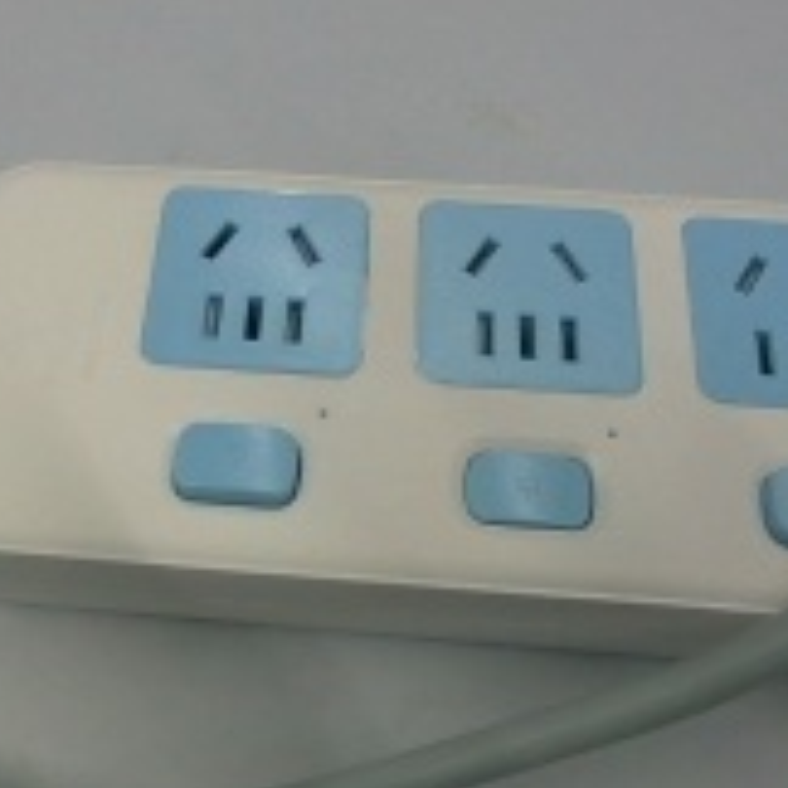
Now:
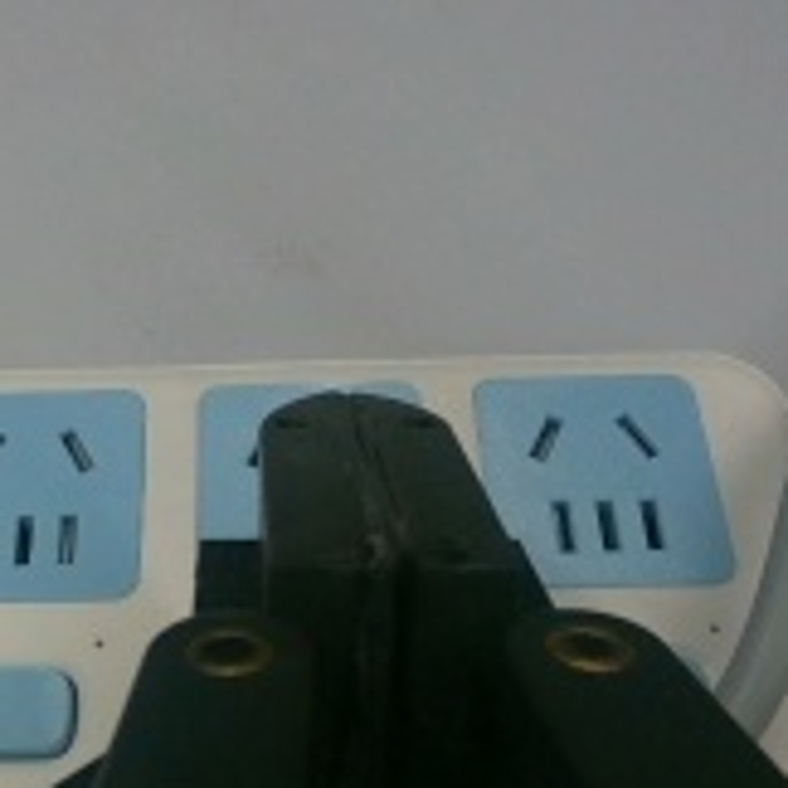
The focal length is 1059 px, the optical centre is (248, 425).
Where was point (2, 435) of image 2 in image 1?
[234, 225]
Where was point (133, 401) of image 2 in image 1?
[359, 207]
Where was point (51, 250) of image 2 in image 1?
[255, 85]
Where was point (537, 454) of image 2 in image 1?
[742, 288]
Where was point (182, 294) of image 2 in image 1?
[380, 136]
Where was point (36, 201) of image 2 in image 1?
[242, 39]
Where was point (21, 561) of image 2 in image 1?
[251, 336]
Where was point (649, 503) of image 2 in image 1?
out of view
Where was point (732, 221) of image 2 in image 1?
out of view
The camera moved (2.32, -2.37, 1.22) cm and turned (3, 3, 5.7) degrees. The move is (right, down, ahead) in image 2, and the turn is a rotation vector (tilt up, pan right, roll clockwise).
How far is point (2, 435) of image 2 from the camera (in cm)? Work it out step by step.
Match in image 1: (234, 225)
Lens distortion: small
With the camera's turn undone = (234, 225) rotated by (-3, -3, -5.7) degrees = (162, 287)
Disparity in x = 162 - 2 = 160 px
Pixels from centre = 162 - 248 = -86 px
Depth = (focal length × move right - pixels from centre × move ahead) / disparity = (1059 × 2.32 - (-86) × 1.22) / 160 = (2456.88 - (-104.92)) / 160 = 2561.8 / 160 = 16.0 cm
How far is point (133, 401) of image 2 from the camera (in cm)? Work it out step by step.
Match in image 1: (359, 207)
Lens distortion: small
With the camera's turn undone = (359, 207) rotated by (-3, -3, -5.7) degrees = (283, 258)
Disparity in x = 283 - 133 = 150 px
Pixels from centre = 283 - 248 = 35 px
Depth = (focal length × move right - pixels from centre × move ahead) / disparity = (1059 × 2.32 - 35 × 1.22) / 150 = (2456.88 - 42.7) / 150 = 2414.18 / 150 = 16.1 cm
